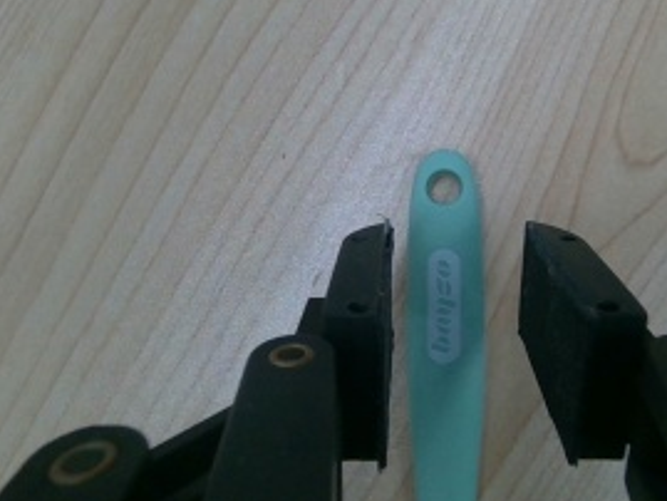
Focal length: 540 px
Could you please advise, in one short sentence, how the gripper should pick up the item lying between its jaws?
Close the jaws gently on both long sides of the item, then lift it slowly.
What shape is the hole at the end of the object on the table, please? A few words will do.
Round, like a circle
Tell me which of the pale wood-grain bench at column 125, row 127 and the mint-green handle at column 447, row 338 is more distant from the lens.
The pale wood-grain bench.
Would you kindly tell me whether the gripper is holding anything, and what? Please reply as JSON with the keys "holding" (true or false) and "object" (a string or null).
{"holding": false, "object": null}
